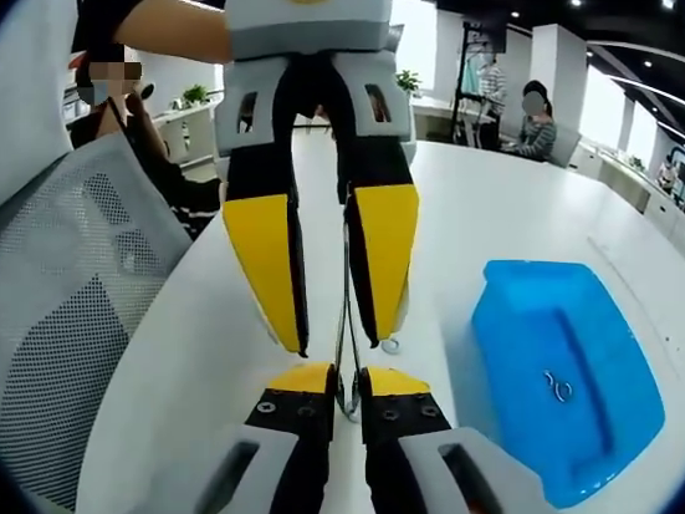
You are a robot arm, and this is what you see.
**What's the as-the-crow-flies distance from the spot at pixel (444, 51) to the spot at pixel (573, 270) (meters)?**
4.571

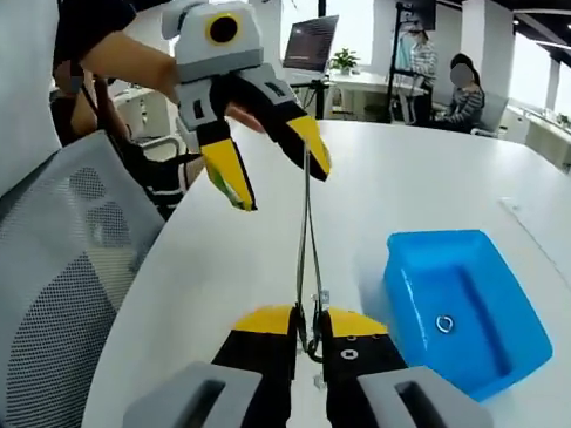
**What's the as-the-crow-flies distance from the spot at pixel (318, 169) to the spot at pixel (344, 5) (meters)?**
4.616

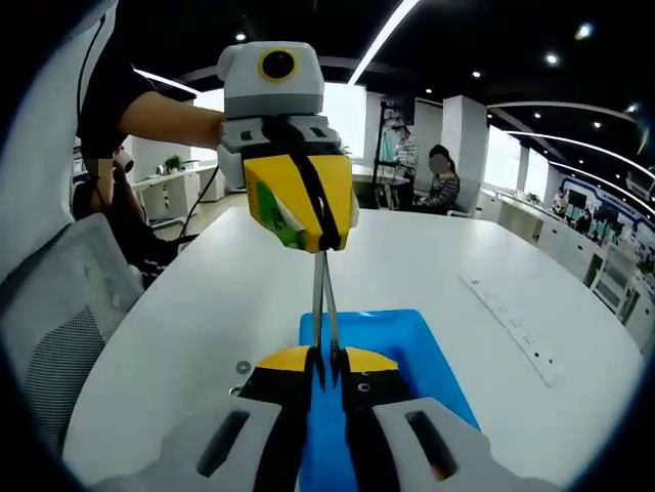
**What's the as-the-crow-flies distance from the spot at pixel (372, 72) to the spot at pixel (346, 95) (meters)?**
0.792

